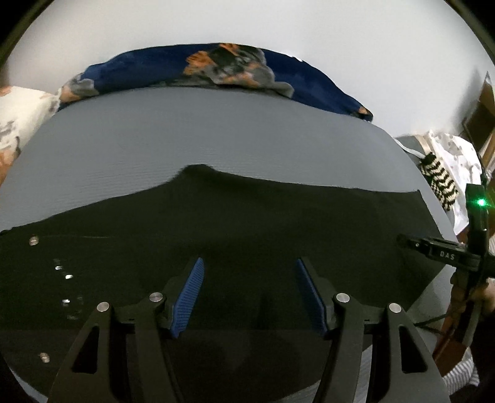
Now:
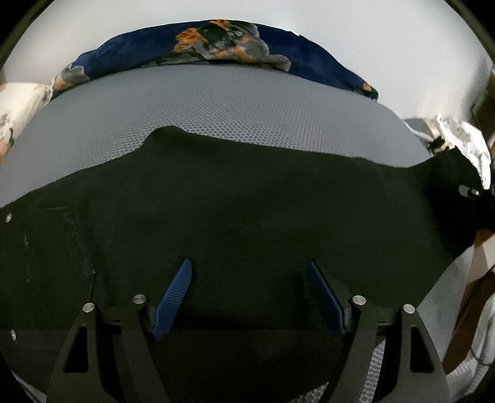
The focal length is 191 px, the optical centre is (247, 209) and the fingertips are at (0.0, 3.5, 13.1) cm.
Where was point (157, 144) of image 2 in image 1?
[190, 180]
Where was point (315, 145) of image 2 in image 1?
[318, 176]
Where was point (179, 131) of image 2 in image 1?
[209, 168]
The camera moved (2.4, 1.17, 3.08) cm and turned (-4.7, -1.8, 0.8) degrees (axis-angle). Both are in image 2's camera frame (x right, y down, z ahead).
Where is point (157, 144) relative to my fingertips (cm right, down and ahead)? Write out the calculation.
In image 1: (190, 180)
Lens distortion: too large to triangulate
Estimated depth ~ 15.5 cm
Right of the camera ~ -8.3 cm
Down from the camera ~ -6.0 cm
From the fingertips = (right, down, depth) - fingertips = (-8.3, -6.0, 15.5) - (0.0, 3.5, 13.1) = (-8.3, -9.5, 2.4) cm
Between the fingers? no
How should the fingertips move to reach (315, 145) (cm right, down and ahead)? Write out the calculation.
In image 1: (318, 176)
Lens distortion: too large to triangulate
Estimated depth ~ 23.4 cm
Right of the camera ~ 9.1 cm
Down from the camera ~ -8.5 cm
From the fingertips = (right, down, depth) - fingertips = (9.1, -8.5, 23.4) - (0.0, 3.5, 13.1) = (9.1, -12.0, 10.3) cm
Between the fingers? no
